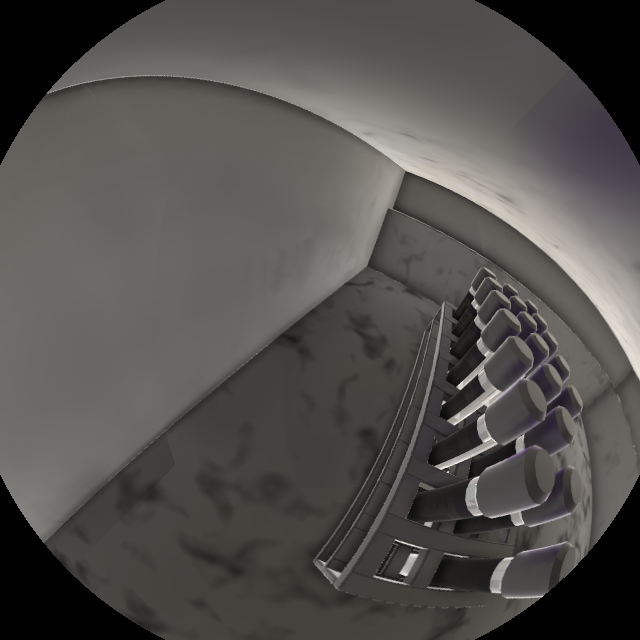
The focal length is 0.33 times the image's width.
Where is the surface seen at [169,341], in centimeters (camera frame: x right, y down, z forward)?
(-5.7, 0.8, 6.7)

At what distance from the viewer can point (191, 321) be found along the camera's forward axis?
0.07 m

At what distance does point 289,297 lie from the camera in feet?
0.45

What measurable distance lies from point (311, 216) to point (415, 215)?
0.587 feet

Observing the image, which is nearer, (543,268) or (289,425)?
(289,425)

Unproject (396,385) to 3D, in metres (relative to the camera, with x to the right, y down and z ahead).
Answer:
(0.053, 0.046, 0.138)

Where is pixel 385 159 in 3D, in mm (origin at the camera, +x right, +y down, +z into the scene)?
(56, -137, 142)

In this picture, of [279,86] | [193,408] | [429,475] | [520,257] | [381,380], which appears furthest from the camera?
[520,257]

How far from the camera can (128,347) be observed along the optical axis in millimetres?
50

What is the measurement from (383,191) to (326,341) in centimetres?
15.6

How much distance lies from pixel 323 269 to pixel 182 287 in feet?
0.37

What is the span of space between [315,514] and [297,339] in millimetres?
112

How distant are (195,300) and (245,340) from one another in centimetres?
4.9

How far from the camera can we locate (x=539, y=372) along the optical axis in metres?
0.05

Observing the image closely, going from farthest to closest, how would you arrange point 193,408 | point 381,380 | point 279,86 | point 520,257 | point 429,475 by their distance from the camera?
point 520,257, point 381,380, point 193,408, point 429,475, point 279,86

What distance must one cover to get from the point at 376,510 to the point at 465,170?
155mm

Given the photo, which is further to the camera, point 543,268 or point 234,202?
point 543,268

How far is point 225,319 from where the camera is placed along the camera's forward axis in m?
0.09

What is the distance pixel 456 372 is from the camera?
9.5 cm

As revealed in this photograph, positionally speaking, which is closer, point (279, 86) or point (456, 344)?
point (279, 86)

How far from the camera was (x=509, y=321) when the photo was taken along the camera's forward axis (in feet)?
0.22

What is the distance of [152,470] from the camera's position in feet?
0.20

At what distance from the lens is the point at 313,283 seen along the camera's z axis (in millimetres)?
157
